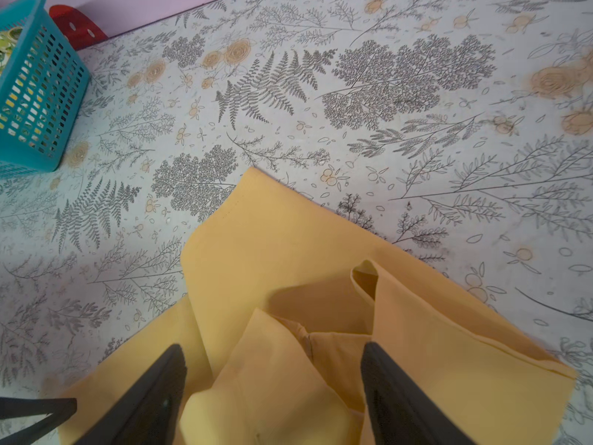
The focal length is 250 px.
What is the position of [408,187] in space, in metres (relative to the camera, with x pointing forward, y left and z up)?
(0.226, -0.095, 0.029)

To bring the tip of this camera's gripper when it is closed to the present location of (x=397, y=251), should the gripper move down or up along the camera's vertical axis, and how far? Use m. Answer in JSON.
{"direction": "up", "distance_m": 0.027}

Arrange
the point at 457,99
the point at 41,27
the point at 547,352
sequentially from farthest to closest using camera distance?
the point at 41,27
the point at 457,99
the point at 547,352

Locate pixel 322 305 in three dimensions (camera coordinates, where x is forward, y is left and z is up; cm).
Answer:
(21.1, -2.0, -6.4)

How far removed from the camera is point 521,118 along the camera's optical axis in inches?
8.64

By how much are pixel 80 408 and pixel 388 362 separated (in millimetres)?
321

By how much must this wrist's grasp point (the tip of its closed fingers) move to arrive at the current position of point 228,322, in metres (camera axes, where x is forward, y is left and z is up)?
(0.121, 0.051, -0.033)

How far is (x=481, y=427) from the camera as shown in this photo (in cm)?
15.6

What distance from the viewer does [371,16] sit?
11.40 inches

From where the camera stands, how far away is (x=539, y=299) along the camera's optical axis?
7.26 inches

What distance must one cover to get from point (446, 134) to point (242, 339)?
23.2 cm

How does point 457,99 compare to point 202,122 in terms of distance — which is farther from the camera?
point 202,122

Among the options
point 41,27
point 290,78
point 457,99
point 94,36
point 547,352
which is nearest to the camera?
point 547,352

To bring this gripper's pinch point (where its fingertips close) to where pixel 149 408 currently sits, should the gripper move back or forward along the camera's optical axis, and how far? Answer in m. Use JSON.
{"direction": "back", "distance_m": 0.028}

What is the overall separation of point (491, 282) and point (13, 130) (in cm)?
54.9

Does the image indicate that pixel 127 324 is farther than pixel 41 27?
No

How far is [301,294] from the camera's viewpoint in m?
0.22

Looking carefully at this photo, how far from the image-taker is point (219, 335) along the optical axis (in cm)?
21.1

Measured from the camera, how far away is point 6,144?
0.954ft

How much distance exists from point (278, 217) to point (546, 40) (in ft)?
0.89

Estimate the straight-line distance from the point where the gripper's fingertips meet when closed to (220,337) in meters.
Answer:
0.14

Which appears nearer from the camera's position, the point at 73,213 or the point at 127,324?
the point at 127,324

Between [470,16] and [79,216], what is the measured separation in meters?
0.51

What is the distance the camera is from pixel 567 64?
223 millimetres

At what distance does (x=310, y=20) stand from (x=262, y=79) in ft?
0.31

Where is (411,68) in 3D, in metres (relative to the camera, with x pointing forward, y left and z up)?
(0.258, -0.113, 0.144)

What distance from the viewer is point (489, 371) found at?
161 mm
